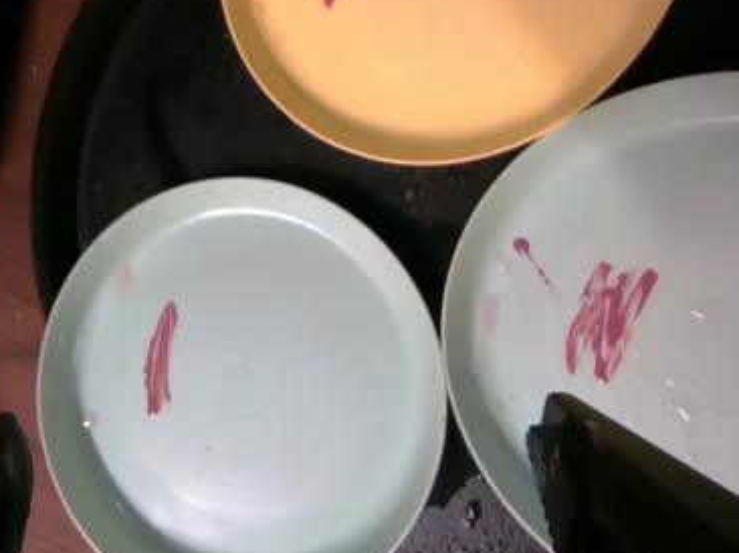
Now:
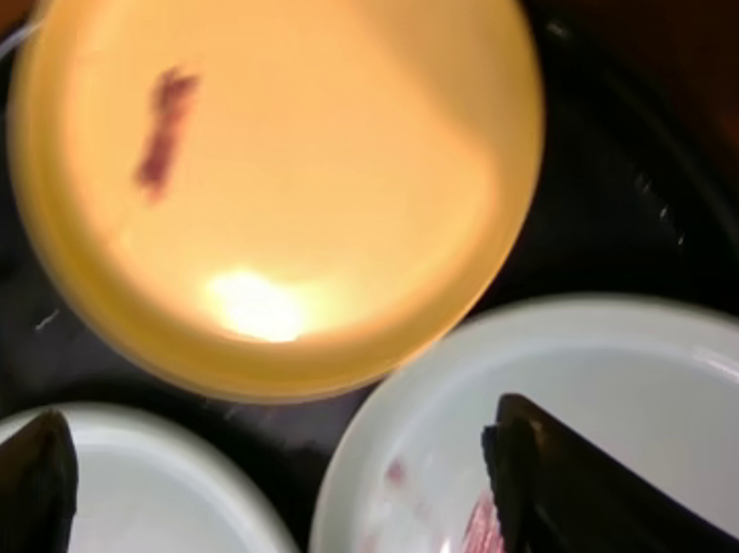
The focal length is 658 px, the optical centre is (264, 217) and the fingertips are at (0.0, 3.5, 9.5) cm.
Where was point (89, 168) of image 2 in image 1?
out of view
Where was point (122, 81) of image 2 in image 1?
out of view
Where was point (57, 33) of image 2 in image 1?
out of view
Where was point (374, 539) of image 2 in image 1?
[496, 301]
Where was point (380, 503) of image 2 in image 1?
[503, 270]
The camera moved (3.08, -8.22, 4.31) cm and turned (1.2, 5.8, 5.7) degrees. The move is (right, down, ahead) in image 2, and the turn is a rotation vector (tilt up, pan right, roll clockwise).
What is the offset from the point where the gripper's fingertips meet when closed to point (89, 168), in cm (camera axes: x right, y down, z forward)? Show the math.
Same point in image 1: out of view, so can't triangulate
Estimated depth ≈ 25.6 cm
Right of the camera = (x − centre x) × depth / focal length = (89 − 264) × 25.6 / 658 = -6.8 cm
Down from the camera = (y − centre y) × depth / focal length = (168 − 217) × 25.6 / 658 = -1.9 cm
Offset = (right, down, depth) − fingertips = (-6.8, -1.9, 25.6) − (0.0, 3.5, 9.5) = (-6.8, -5.4, 16.1) cm
Between the fingers? no
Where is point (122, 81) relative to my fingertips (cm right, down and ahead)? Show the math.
Same point in image 1: out of view, so can't triangulate
Estimated depth ≈ 24.8 cm
Right of the camera = (x − centre x) × depth / focal length = (122 − 264) × 24.8 / 658 = -5.4 cm
Down from the camera = (y − centre y) × depth / focal length = (81 − 217) × 24.8 / 658 = -5.1 cm
Offset = (right, down, depth) − fingertips = (-5.4, -5.1, 24.8) − (0.0, 3.5, 9.5) = (-5.4, -8.6, 15.3) cm
Between the fingers? no
